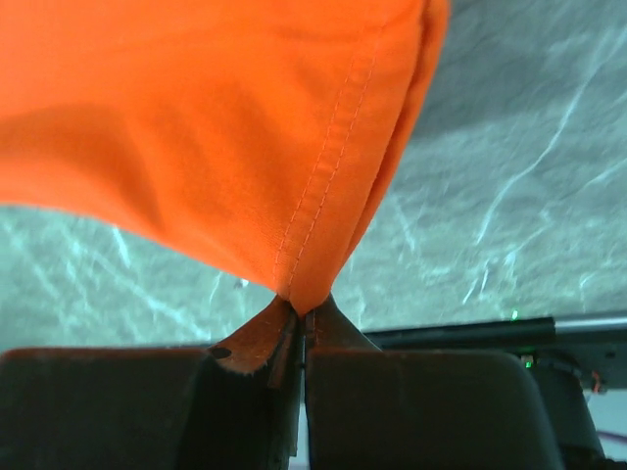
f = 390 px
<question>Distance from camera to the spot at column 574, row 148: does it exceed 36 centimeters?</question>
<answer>no</answer>
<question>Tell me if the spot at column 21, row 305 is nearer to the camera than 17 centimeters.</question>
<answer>no</answer>
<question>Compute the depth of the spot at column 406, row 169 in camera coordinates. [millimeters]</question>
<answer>approx. 182 millimeters</answer>
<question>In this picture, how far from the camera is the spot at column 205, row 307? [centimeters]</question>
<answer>approx. 29.3 centimeters</answer>
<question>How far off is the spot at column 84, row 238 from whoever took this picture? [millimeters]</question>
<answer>approx. 251 millimeters</answer>
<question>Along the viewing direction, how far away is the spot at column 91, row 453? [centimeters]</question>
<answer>approx. 2.9 centimeters</answer>
